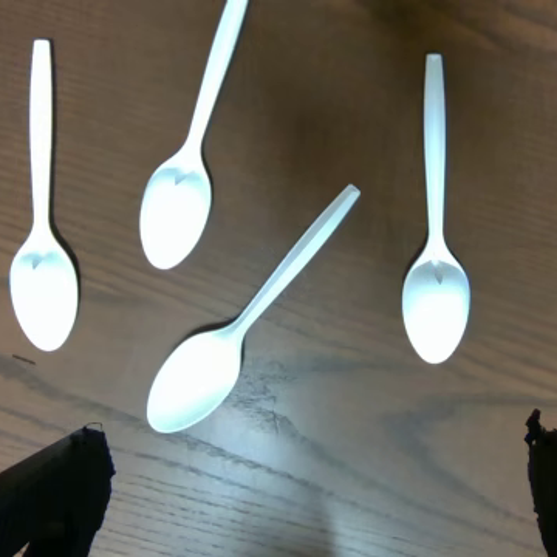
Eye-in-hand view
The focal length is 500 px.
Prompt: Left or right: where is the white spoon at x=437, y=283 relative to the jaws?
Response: right

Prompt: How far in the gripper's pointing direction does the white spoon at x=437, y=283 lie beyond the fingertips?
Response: 0.179 m

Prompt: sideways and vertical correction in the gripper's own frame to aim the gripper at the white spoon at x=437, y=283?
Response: right: 0.069 m, then down: 0.053 m

